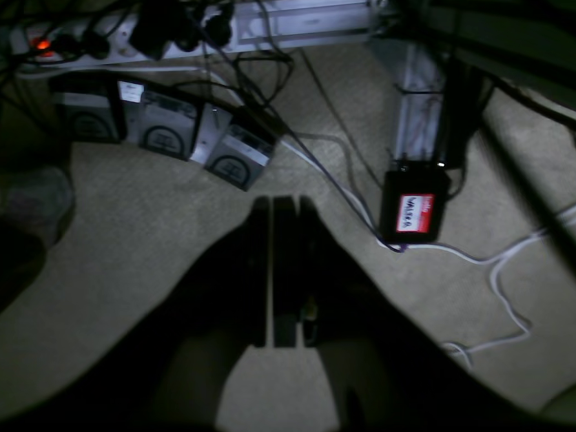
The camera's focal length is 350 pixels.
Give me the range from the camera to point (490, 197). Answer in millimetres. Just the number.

709

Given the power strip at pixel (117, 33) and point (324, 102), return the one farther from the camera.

point (324, 102)

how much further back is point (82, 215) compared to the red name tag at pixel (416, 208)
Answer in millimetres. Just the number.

104

